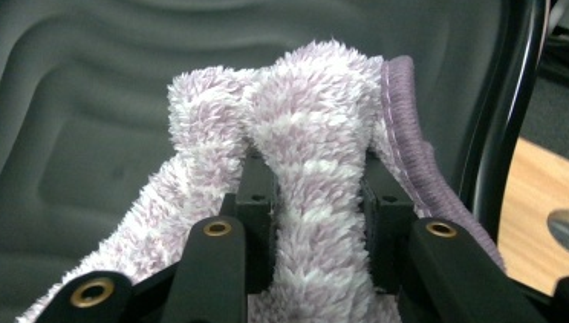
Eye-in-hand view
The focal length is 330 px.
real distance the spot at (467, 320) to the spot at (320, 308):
3.8cm
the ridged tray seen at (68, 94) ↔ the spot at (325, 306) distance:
14.1cm
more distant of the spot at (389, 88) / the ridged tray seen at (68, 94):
the ridged tray seen at (68, 94)
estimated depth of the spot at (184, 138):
12.0cm
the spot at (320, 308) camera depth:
8.1cm
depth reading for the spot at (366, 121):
10.5cm
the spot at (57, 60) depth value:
14.8cm
